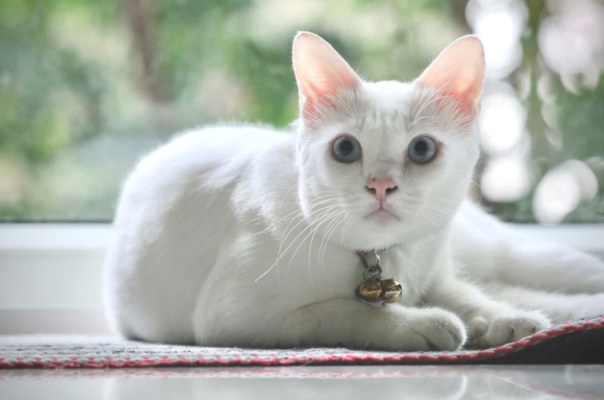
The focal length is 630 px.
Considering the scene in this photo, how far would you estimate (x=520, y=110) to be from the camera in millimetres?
2295

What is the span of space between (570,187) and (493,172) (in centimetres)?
29

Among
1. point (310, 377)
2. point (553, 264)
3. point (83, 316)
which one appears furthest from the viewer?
point (83, 316)

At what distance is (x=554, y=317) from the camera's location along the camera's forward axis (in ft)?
4.66

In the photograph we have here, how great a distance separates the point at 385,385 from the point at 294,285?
1.36 ft

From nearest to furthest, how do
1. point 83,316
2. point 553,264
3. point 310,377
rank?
point 310,377 < point 553,264 < point 83,316

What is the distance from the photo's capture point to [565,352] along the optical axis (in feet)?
3.20

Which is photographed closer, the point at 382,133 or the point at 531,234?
the point at 382,133

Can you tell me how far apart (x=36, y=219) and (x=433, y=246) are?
59.7 inches

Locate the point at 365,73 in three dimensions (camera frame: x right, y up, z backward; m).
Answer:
(0.23, 0.45, -2.22)

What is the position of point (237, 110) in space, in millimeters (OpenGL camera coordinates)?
(-232, 323, -2264)

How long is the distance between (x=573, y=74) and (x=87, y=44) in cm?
176

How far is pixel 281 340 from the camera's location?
1.20 metres

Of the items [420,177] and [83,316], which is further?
[83,316]

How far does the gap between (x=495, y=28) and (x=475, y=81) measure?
46.2 inches

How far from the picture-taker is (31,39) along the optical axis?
221 centimetres

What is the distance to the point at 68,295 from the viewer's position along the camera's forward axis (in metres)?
2.12

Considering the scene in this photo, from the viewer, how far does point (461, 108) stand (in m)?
1.22

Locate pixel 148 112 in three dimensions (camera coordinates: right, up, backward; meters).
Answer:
(-0.54, 0.31, -2.23)

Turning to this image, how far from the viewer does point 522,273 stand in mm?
1683

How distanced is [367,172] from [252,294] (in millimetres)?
341

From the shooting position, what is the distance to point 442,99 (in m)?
1.21

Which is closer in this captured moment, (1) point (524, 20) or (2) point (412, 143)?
(2) point (412, 143)
